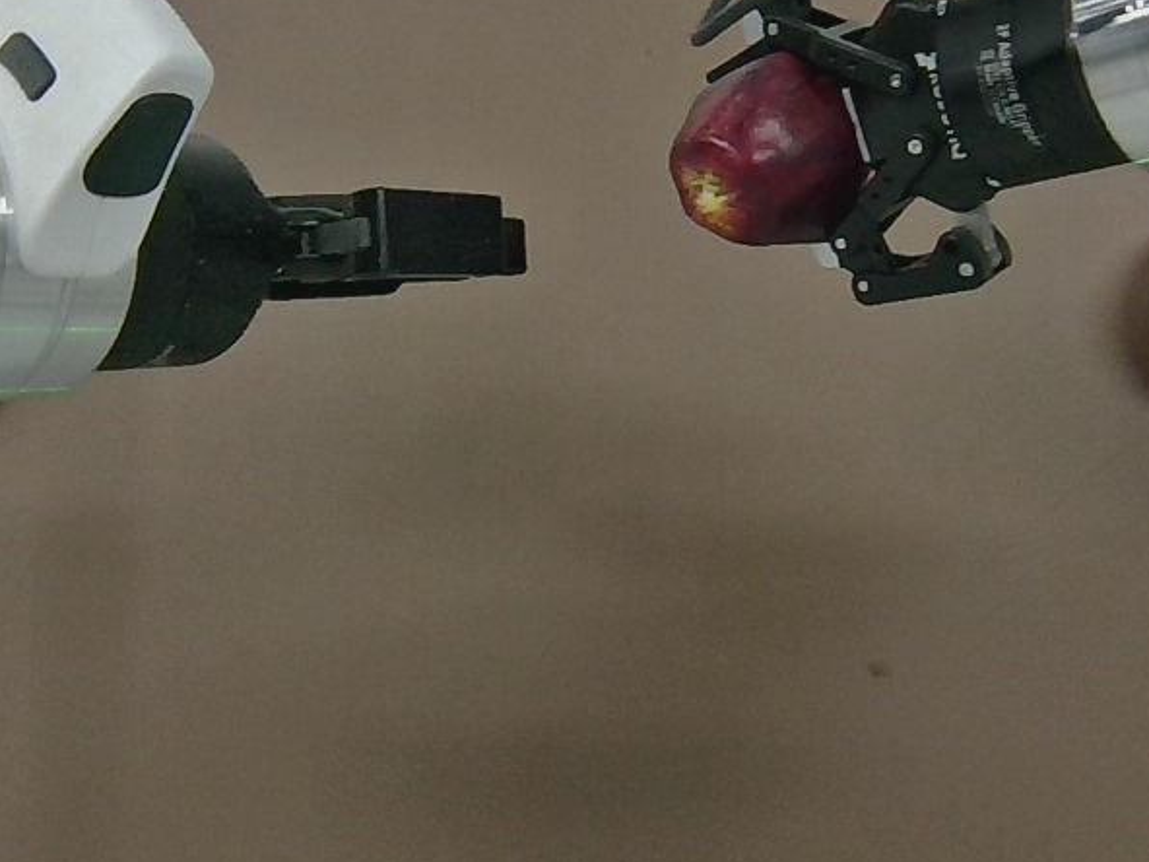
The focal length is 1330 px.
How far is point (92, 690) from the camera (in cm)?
84.0
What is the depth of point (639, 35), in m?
0.912
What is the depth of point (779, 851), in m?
0.831
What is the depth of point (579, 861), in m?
0.828
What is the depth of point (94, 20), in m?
0.342
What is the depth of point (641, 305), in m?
0.884
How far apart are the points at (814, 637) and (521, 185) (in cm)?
35.3
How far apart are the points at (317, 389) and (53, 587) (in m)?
0.205
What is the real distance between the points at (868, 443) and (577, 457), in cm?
19.0
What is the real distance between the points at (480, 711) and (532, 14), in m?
0.462
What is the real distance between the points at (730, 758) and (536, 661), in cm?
13.8
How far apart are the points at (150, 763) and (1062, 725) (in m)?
0.578
